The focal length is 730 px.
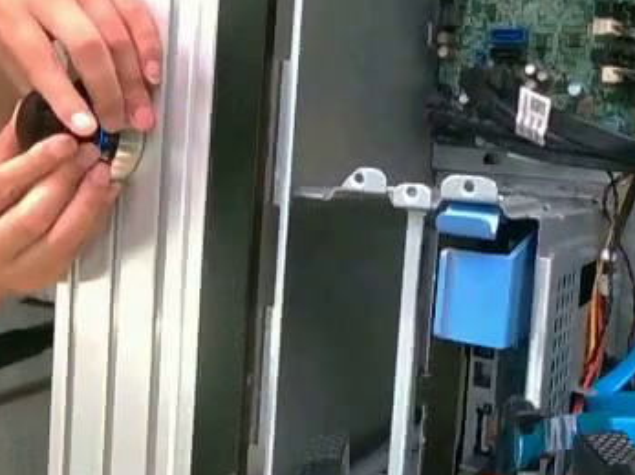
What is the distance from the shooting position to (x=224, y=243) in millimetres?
231

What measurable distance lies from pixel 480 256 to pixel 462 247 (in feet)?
0.033

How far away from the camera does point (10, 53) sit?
1.479 feet

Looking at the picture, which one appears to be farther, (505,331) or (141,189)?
(141,189)

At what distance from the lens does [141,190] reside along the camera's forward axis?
49.9 centimetres

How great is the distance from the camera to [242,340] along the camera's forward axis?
0.754ft

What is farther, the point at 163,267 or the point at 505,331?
the point at 163,267

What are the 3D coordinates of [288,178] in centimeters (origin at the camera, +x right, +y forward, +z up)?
(-0.9, 22.6, 1.8)

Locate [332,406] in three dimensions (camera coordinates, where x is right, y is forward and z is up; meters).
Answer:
(0.006, 0.291, -0.066)

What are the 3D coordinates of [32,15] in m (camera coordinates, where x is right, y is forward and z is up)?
(-0.166, 0.441, 0.131)

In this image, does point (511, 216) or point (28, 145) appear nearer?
point (511, 216)

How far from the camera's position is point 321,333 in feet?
0.884

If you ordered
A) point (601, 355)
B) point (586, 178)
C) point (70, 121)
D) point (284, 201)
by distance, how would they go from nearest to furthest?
point (284, 201) < point (601, 355) < point (586, 178) < point (70, 121)

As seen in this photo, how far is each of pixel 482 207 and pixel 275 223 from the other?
0.065m

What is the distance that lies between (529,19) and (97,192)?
28.5 cm

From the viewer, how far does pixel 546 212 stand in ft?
0.710

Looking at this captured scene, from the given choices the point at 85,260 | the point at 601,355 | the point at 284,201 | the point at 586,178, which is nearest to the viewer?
the point at 284,201

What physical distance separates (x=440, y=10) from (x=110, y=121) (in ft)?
0.730

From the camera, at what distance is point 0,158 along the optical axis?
48.4 cm

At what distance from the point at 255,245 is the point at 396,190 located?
0.047 meters

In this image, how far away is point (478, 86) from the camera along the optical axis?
28.6 cm

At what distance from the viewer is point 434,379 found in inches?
8.61
